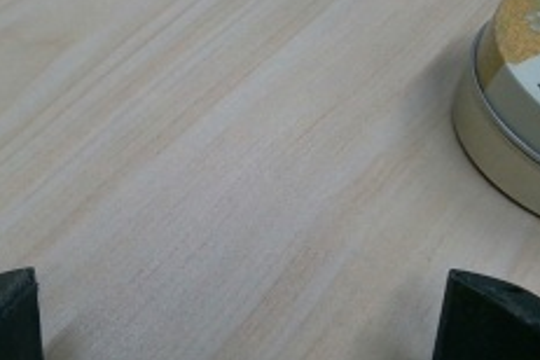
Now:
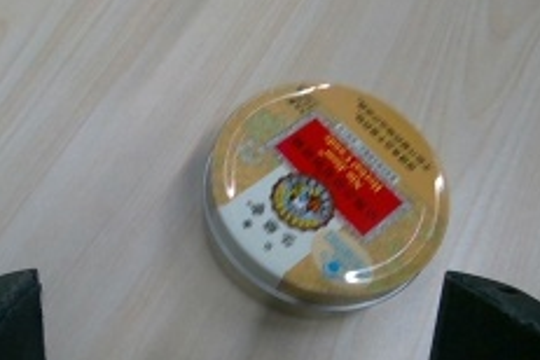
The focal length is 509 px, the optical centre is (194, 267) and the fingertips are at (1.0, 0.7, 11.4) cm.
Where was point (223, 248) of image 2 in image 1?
[500, 122]
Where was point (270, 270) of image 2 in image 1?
out of view
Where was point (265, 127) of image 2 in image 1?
out of view
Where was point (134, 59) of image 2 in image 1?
out of view
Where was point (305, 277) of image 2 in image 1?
out of view
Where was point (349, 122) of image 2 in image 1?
out of view
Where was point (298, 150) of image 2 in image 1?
out of view
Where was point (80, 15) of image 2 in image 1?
out of view
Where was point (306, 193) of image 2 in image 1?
out of view
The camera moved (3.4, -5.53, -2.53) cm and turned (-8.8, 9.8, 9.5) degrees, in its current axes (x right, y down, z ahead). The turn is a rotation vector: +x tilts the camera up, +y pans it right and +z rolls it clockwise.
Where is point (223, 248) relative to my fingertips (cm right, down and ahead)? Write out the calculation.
Match in image 1: (500, 122)
Lens distortion: small
With the camera's turn undone = (500, 122) rotated by (8.8, -9.8, -9.5) degrees = (374, 7)
Parallax in y = 7 − 248 = -241 px
Pixels from centre = 7 − 267 = -260 px
Depth = (focal length × move down − pixels from centre × move ahead) / parallax = (509 × (-5.53) − (-260) × (-2.53)) / (-241) = (-2814.77 − 657.8) / (-241) = -3472.57 / (-241) = 14.4 cm
Right of the camera = (x − centre x) × depth / focal length = (223 − 194) × 14.4 / 509 = 0.8 cm
Down from the camera = (y − centre y) × depth / focal length = (248 − 267) × 14.4 / 509 = -0.5 cm
Offset = (right, down, depth) − fingertips = (0.8, -0.5, 14.4) − (1.0, 0.7, 11.4) = (-0.2, -1.2, 3.0) cm
If I closed now, would that point be between the fingertips? no
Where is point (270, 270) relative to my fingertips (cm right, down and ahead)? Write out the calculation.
Match in image 1: out of view, so can't triangulate
Depth ≈ 13.3 cm
Right of the camera = (x − centre x) × depth / focal length = (270 − 194) × 13.3 / 509 = 2.0 cm
Down from the camera = (y − centre y) × depth / focal length = (270 − 267) × 13.3 / 509 = 0.1 cm
Offset = (right, down, depth) − fingertips = (2.0, 0.1, 13.3) − (1.0, 0.7, 11.4) = (1.0, -0.6, 1.9) cm
If I closed now, would that point be between the fingertips? no
